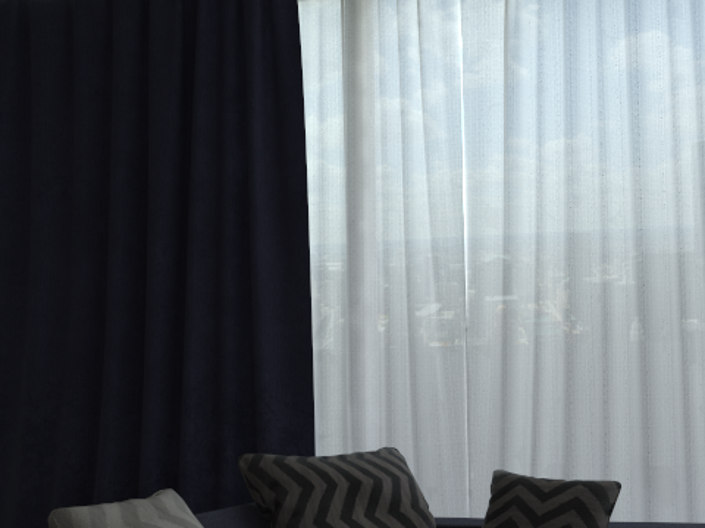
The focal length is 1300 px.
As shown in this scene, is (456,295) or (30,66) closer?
(456,295)

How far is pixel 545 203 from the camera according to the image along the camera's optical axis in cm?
460

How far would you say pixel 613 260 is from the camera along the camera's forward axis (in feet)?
14.7

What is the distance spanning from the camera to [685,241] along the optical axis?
436cm

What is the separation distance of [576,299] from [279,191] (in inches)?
49.2

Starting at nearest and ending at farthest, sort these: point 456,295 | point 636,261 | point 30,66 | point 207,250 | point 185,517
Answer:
point 185,517 → point 636,261 → point 456,295 → point 207,250 → point 30,66

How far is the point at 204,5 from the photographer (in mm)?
5163

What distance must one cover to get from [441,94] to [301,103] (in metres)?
0.55

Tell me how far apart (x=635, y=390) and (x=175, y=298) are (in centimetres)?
186

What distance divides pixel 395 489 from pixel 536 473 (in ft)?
2.71

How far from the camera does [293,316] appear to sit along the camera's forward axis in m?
4.95

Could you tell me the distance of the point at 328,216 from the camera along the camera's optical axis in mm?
4976

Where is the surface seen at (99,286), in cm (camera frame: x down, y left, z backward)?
(9, 101, -535)

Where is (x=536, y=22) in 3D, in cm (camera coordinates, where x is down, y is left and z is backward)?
(-88, -67, -465)

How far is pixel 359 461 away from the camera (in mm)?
3934

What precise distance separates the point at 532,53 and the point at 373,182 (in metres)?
0.78

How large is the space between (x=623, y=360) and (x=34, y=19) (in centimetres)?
282

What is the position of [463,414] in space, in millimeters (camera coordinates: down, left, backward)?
(544, -402, -4678)

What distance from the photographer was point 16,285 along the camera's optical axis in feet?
18.1

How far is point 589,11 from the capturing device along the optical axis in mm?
4606

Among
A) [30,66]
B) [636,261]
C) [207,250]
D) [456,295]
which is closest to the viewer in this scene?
[636,261]

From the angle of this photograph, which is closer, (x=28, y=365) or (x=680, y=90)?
(x=680, y=90)

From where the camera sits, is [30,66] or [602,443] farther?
[30,66]
